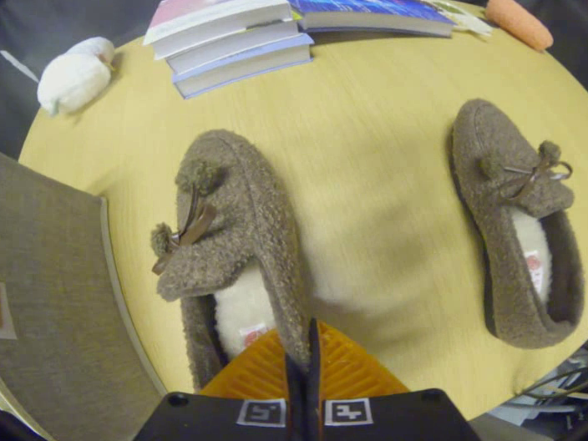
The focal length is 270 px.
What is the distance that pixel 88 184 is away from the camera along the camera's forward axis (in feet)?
0.829

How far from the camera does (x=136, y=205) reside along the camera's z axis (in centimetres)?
23.4

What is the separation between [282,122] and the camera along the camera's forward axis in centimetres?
24.8

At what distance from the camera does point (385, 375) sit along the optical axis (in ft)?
0.276

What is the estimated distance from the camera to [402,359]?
0.557ft

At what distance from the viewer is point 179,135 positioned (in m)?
0.257

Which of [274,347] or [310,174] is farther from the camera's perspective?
[310,174]

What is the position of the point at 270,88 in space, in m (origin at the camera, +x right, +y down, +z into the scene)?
(-0.028, -0.165, 0.267)

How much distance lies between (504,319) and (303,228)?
0.563 feet

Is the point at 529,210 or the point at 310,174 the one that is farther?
the point at 310,174

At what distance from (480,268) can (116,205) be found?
1.128 ft

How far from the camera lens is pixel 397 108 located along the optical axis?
9.55 inches

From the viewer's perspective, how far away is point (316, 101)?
0.835 feet

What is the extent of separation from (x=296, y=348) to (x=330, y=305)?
0.085 meters

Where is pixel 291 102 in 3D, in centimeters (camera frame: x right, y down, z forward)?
(-0.3, -13.9, 25.7)

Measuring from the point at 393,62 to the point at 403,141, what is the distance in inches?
6.02

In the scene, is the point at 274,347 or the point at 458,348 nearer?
the point at 274,347
